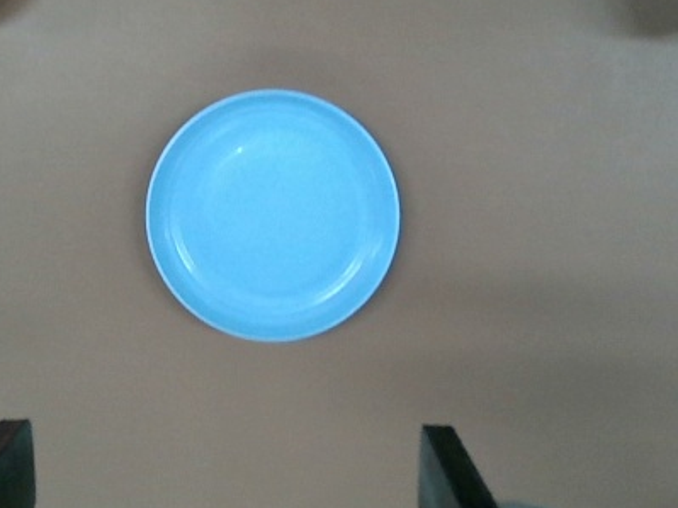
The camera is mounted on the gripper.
Query: What's the z-distance of the blue plate located at column 272, row 214 from the camera, in mm? A rough figure will do. Don't use digits.
Result: Five hundred twenty-eight millimetres
Query: depth of the spot at pixel column 469, row 374
(in mm) A rough figure will do. Don't use digits.
Result: Five hundred seventy-two millimetres
Query: The spot at pixel column 406, row 321: less than 1000 millimetres from camera? Reply YES or NO.
Result: YES
Query: The blue plate located at column 272, row 214 from the spot at pixel column 469, row 374, distance, in mm? A rough figure will do. Don't use digits.
Result: Two hundred thirteen millimetres
Query: Give the depth of the spot at pixel column 646, row 39 relative to the camera. (in mm) A rough figure will do. Don't use digits.
Result: Five hundred thirty-two millimetres
